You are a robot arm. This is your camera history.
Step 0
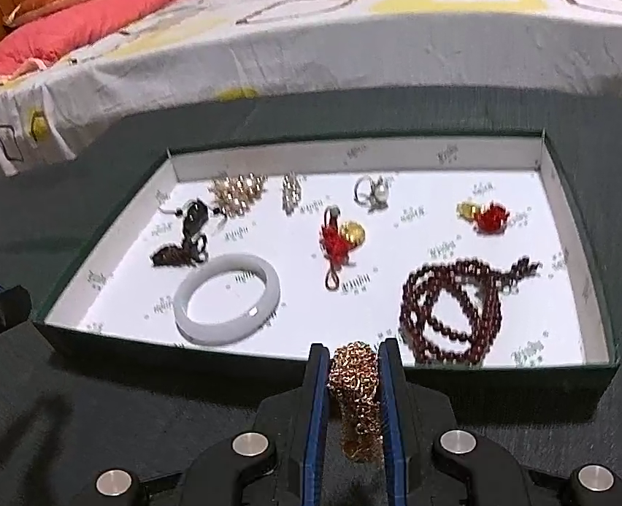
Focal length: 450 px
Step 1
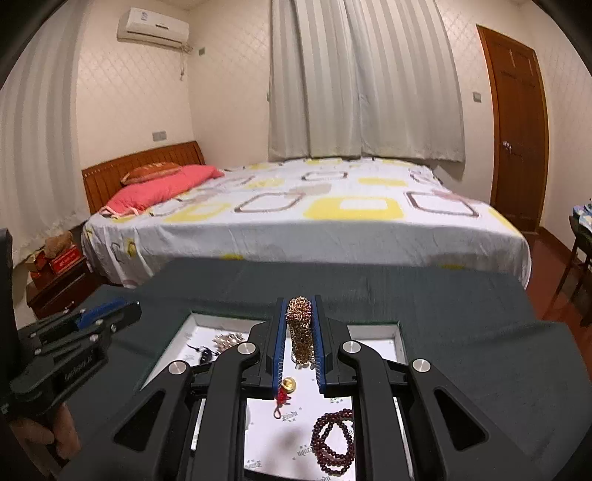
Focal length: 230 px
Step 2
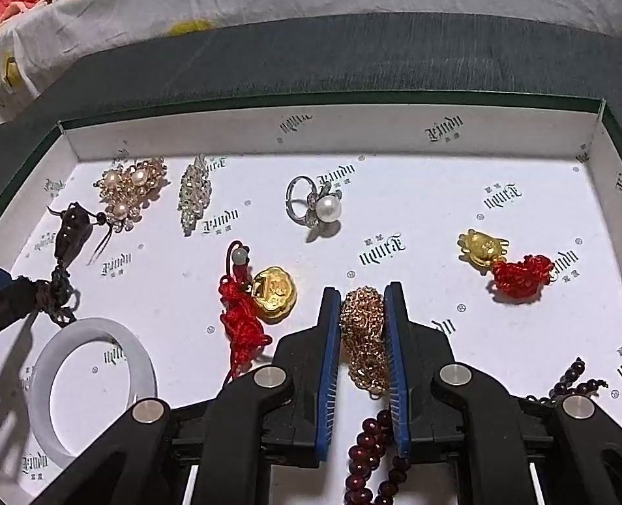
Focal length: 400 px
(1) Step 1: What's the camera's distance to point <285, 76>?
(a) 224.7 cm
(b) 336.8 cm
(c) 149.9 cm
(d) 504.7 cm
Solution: (c)
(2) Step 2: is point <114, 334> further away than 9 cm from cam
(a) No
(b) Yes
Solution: (b)
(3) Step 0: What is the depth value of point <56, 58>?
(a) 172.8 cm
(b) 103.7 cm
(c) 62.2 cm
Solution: (b)
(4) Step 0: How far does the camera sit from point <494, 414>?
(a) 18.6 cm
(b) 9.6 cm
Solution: (a)
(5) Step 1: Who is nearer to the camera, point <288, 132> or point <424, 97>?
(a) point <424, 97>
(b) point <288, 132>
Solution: (a)
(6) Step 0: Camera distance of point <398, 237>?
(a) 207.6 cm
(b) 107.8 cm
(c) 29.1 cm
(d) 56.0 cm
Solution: (c)
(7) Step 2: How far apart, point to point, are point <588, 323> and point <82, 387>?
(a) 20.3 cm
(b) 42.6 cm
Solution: (a)
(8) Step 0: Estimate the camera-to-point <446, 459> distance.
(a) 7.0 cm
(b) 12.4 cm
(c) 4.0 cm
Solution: (a)
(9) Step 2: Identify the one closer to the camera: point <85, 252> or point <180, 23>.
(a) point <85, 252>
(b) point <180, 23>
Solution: (a)
